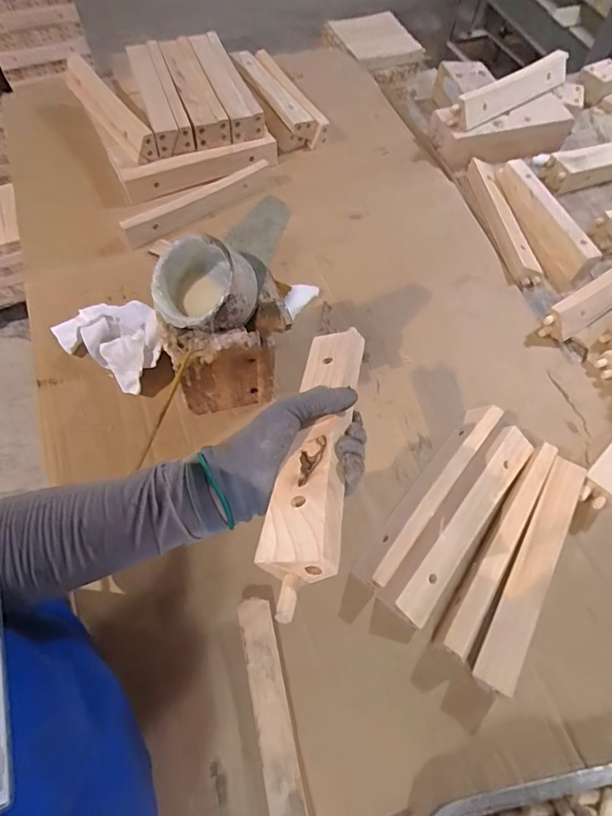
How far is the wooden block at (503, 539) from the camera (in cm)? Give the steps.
Opposite edges: (548, 443), (449, 651)
Real size: about 24.0 cm
Size in the image = sqrt((548 - 449)^2 + (651 - 443)^2) = 230 px
Focal length: about 470 px
Distance from the camera = focal length * real size / size in the image = 470 * 24.0 / 230 = 49.0 cm
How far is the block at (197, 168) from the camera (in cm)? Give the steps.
Opposite edges: (124, 187), (277, 151)
Real size: about 24.5 cm
Size in the image = sqrt((277 - 124)^2 + (187 - 151)^2) = 157 px
Distance from the camera = focal length * real size / size in the image = 470 * 24.5 / 157 = 73.3 cm
